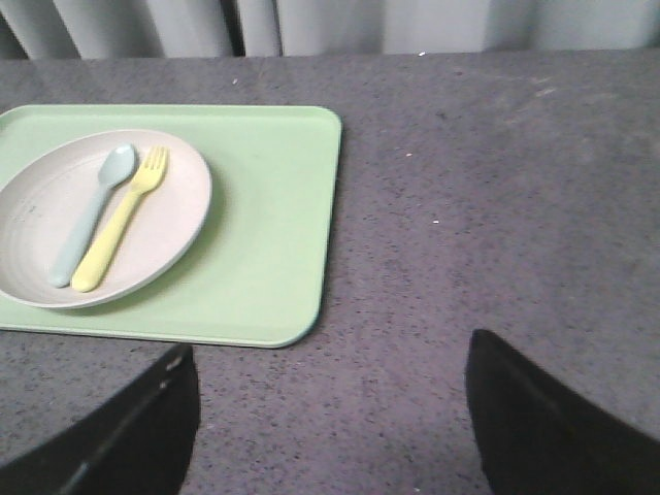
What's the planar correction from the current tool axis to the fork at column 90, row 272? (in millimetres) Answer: left by 197, down by 103
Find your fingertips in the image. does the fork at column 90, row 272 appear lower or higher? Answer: higher
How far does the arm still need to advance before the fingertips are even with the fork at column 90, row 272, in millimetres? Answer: 278
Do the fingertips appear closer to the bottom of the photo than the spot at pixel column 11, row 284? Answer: yes
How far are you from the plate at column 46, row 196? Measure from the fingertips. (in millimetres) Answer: 449
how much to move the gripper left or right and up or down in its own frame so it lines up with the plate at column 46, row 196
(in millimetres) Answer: left by 265, down by 62
